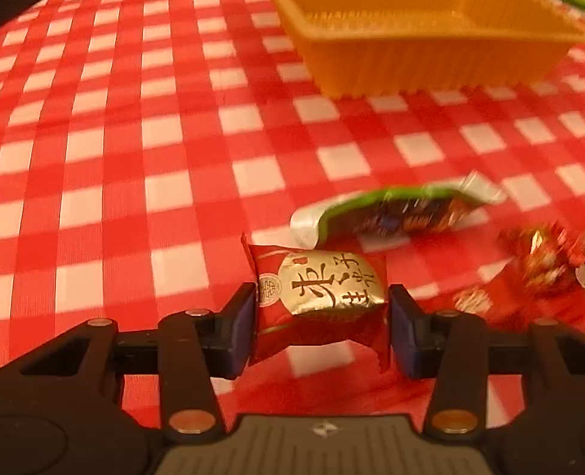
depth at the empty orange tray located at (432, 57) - 293 millimetres
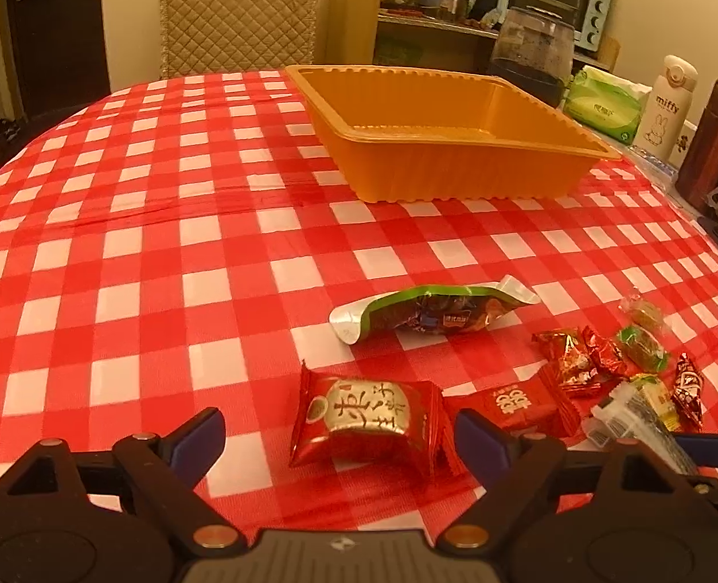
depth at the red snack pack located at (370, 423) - 163 millimetres
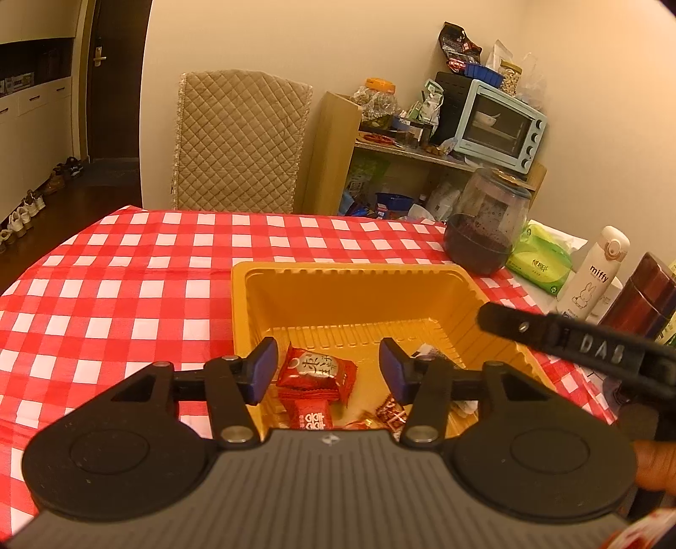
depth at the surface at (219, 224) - 456 millimetres
